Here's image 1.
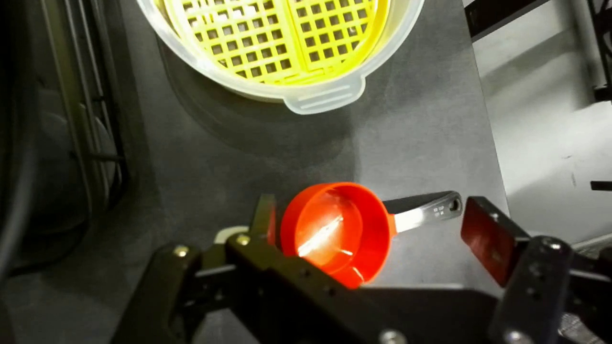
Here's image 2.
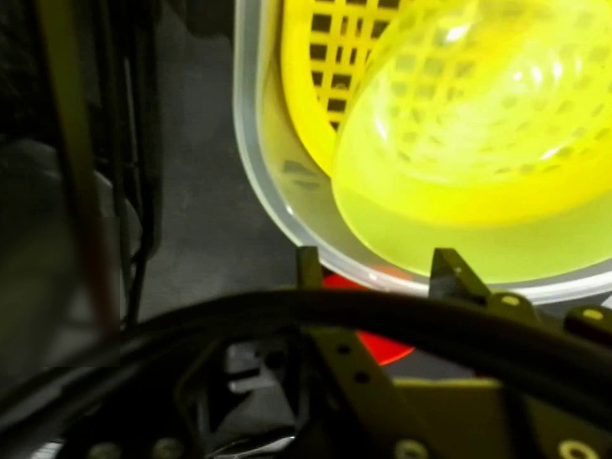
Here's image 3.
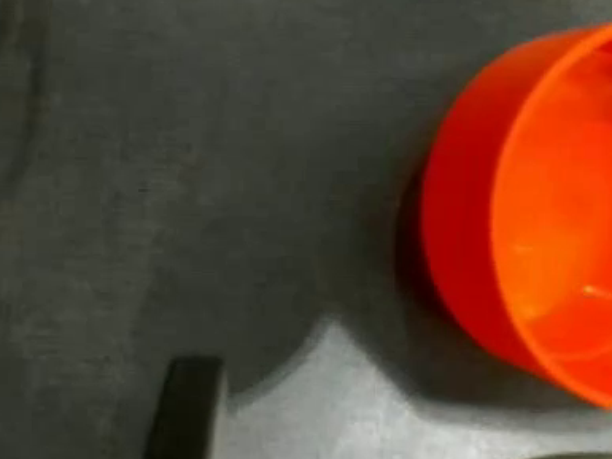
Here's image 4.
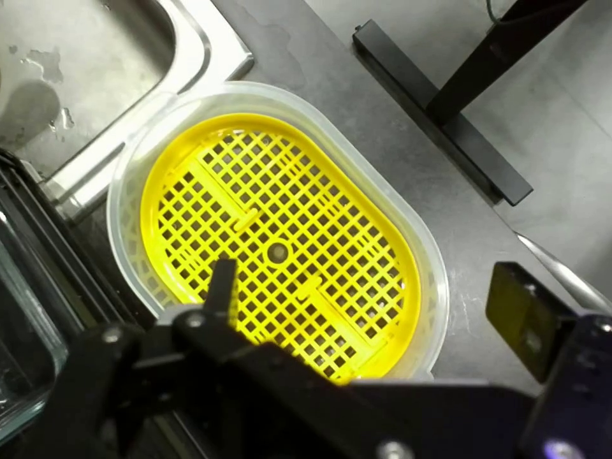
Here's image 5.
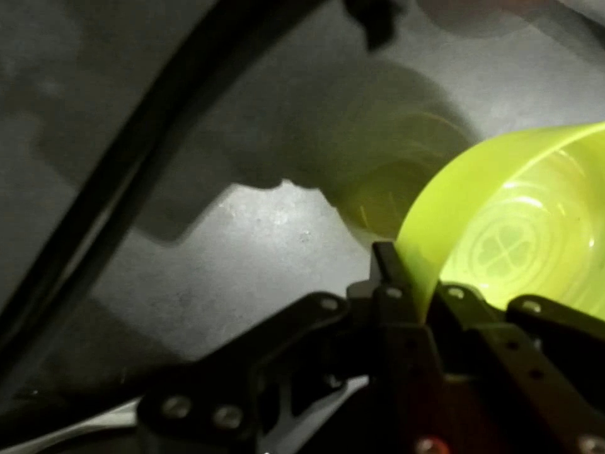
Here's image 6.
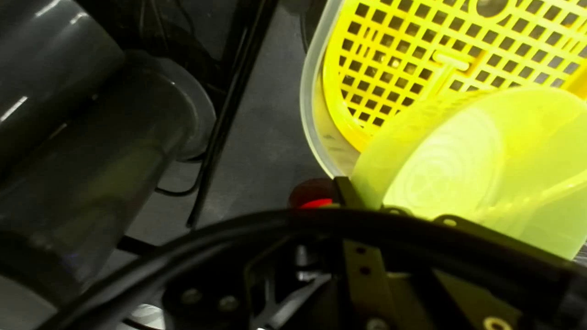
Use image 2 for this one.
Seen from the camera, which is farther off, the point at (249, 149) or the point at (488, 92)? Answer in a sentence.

In terms of distance to the camera, between the point at (249, 149) and the point at (488, 92) the larger belongs to the point at (488, 92).

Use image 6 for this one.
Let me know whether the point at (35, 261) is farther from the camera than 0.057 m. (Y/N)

Y

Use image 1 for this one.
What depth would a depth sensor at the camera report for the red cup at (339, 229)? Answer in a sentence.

The distance from the camera to the red cup at (339, 229) is 0.274 m.

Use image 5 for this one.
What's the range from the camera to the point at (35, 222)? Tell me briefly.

The depth of the point at (35, 222) is 0.209 m.

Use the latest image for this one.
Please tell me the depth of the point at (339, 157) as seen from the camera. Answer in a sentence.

From where the picture was taken, the point at (339, 157) is about 0.220 m away.

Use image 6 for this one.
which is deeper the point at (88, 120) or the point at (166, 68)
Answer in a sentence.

Looking at the point at (88, 120) and the point at (166, 68), the one further back is the point at (166, 68).

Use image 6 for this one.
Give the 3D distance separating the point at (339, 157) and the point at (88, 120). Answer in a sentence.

Measured point to point, the point at (339, 157) and the point at (88, 120) are 0.143 m apart.

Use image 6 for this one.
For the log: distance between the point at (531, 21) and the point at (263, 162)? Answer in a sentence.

The Euclidean distance from the point at (531, 21) to the point at (263, 162) measures 0.212 m.

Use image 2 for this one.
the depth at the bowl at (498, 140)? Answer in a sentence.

The z-distance from the camera to the bowl at (498, 140) is 0.195 m.

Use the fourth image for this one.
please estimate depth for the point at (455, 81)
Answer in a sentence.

The distance between the camera and the point at (455, 81) comes out to 0.986 m.

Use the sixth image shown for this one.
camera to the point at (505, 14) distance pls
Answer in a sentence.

The point at (505, 14) appears at a camera distance of 0.192 m.

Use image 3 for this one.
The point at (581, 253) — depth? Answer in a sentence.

Relative to the camera, the point at (581, 253) sits at a depth of 0.253 m.

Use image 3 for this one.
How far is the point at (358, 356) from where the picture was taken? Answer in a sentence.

The distance between the camera and the point at (358, 356) comes out to 0.255 m.

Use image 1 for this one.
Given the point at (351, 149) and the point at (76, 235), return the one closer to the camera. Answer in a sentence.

Looking at the point at (351, 149) and the point at (76, 235), the camera sits closer to the point at (76, 235).

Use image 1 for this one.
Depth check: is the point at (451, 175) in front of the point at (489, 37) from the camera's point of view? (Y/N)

Y

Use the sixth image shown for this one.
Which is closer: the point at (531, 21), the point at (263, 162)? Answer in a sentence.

Of the point at (531, 21) and the point at (263, 162), the one in front from the camera's view is the point at (531, 21).

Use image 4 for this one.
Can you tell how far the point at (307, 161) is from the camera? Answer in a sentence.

The distance from the camera to the point at (307, 161) is 0.368 m.

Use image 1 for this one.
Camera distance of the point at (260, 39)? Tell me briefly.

The camera depth at the point at (260, 39) is 0.259 m.

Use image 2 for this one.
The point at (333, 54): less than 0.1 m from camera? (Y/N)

N

